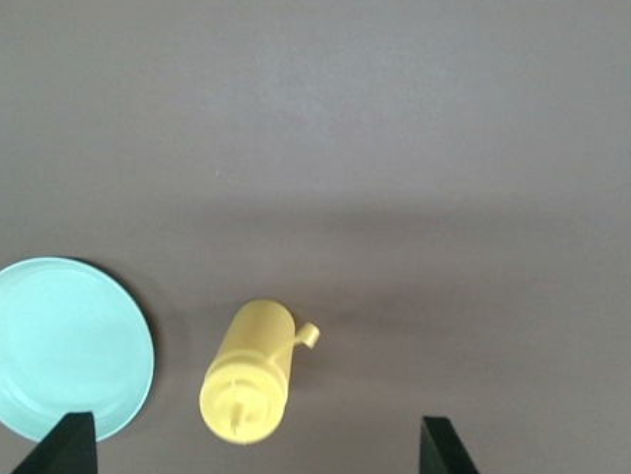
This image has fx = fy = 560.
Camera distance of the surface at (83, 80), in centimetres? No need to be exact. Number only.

53

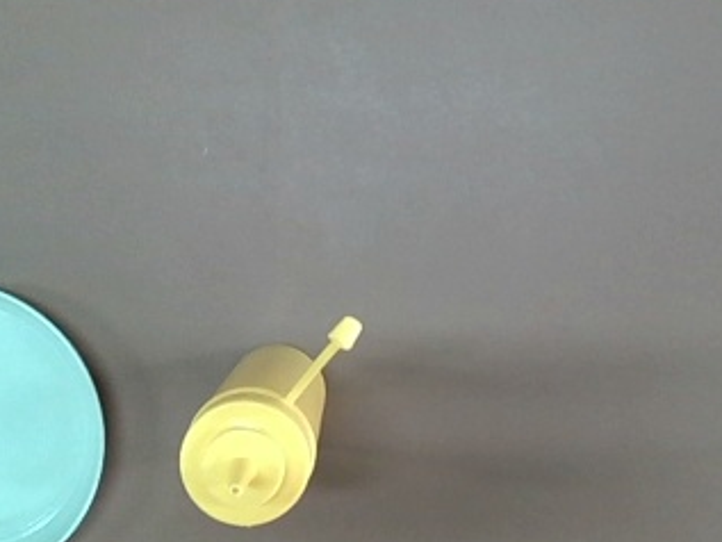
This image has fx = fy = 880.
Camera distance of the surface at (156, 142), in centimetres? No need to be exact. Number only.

57

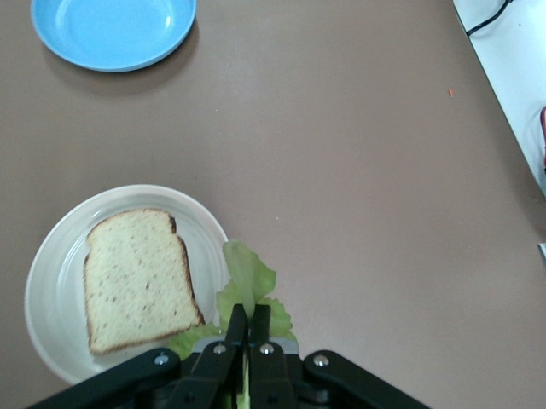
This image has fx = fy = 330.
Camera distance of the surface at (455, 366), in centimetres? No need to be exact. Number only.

35

